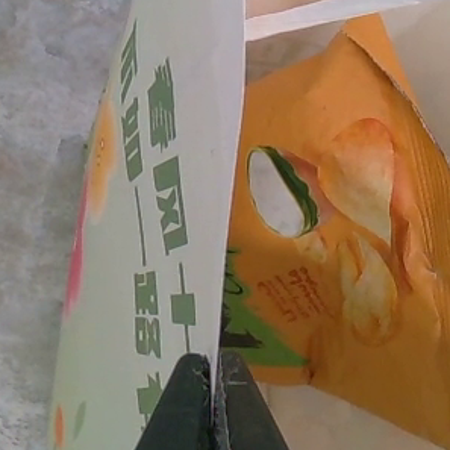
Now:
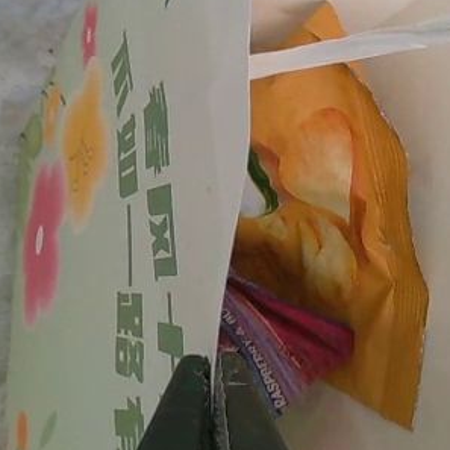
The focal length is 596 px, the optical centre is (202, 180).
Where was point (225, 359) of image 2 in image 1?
on the gripper
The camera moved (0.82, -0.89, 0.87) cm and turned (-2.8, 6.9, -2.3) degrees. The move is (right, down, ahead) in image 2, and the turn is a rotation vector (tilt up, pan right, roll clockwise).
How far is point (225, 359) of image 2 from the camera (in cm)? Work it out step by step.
Same point in image 1: it moves with the camera, so can't triangulate
Depth ≈ 8.8 cm
